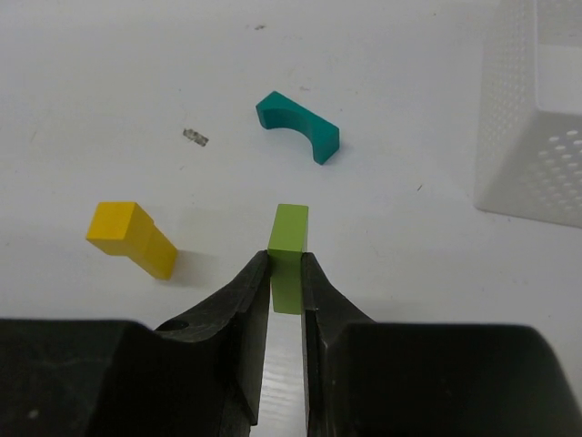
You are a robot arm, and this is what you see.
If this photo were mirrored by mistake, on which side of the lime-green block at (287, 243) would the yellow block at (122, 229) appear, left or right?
Right
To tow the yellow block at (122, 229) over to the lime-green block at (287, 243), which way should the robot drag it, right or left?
Right
